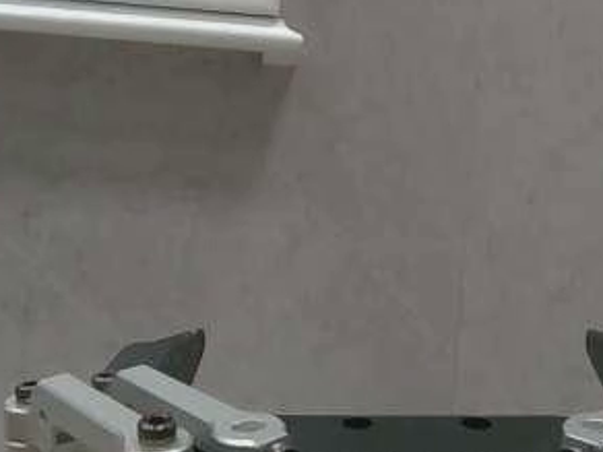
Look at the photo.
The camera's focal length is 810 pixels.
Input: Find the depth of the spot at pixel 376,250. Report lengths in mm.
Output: Around 689 millimetres
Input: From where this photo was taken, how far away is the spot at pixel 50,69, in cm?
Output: Around 66.2 centimetres
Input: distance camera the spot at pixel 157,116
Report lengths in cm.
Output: Around 66.8 centimetres
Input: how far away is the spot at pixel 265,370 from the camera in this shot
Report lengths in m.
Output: Around 0.705 metres
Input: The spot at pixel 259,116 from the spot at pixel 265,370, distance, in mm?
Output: Around 217 millimetres
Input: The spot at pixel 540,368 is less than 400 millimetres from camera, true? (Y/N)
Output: N
